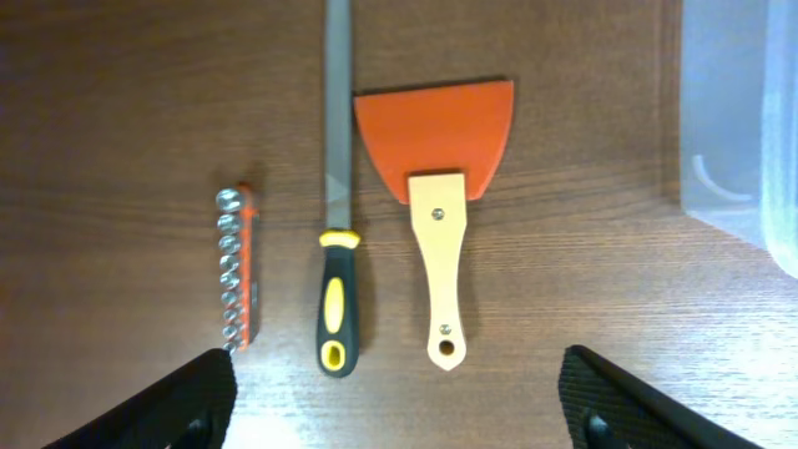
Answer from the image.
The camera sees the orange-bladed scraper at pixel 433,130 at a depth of 25.0cm.
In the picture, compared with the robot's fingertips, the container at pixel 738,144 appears higher.
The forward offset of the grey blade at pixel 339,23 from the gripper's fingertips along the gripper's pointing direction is 21.4cm.
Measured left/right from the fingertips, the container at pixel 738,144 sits 19.4cm right.
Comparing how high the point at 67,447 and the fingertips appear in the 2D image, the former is lower.
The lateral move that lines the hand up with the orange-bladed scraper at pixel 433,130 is 2.1cm right.
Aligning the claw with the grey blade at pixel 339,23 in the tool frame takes 3.8cm left and 7.5cm up.
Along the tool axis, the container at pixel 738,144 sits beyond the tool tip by 15.7cm.
